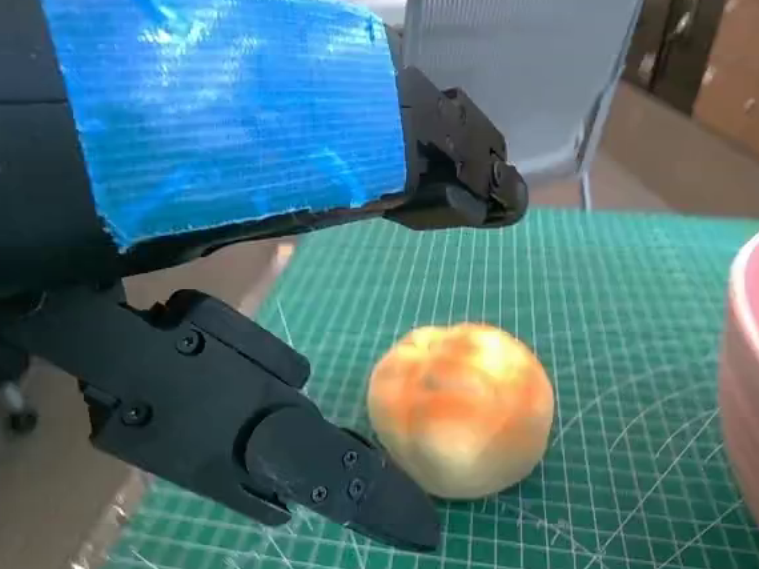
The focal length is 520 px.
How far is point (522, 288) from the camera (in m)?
0.32
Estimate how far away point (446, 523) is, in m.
0.20
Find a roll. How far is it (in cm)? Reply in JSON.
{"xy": [465, 407], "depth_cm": 19.4}
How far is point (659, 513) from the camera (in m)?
0.20
